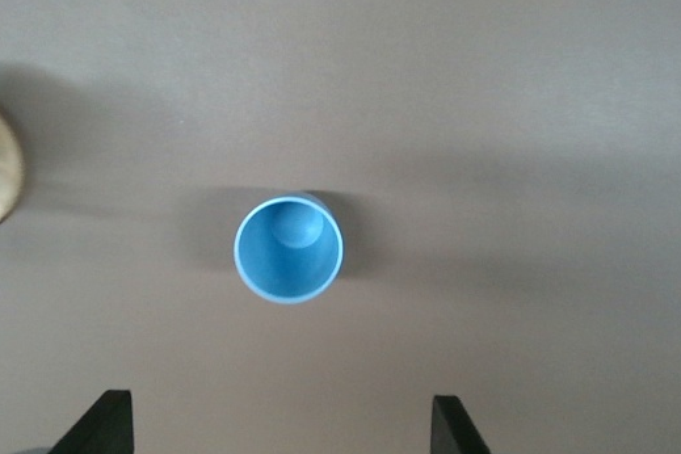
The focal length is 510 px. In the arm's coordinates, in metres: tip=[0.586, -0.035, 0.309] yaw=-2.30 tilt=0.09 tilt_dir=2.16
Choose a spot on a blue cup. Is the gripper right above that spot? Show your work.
Blue cup: pixel (289, 239)
Where the gripper would land: (311, 239)
Gap right in the image ≈ -0.021 m
Gap up in the image ≈ 0.000 m
Image right, in the arm's axes = (cos(yaw), sin(yaw)) = (cos(-2.30), sin(-2.30)) = (-0.666, -0.746)
Image up, in the arm's axes = (-sin(yaw), cos(yaw)) = (0.746, -0.666)
Move = gap right × image right + gap up × image up = -0.021 × (-0.666, -0.746) + 0.000 × (0.746, -0.666) = (0.014, 0.016) m
New position = tip + move = (0.586, -0.035) + (0.014, 0.016) = (0.600, -0.019) m
Length of the move = √(0.014² + 0.016²) = 0.021 m
Lined up (within 0.02 m)? 0.021 ≥ 0.02, so no
